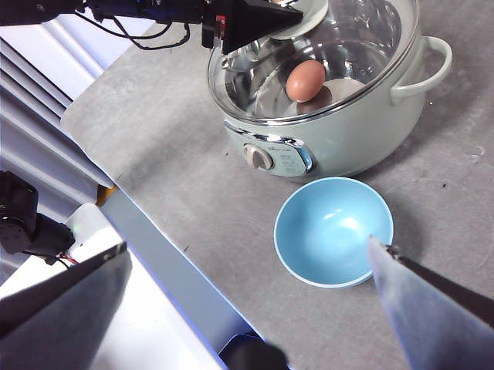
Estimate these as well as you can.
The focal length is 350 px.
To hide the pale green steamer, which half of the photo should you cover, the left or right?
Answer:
Right.
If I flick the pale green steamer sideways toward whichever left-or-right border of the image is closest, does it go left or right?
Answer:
Right.
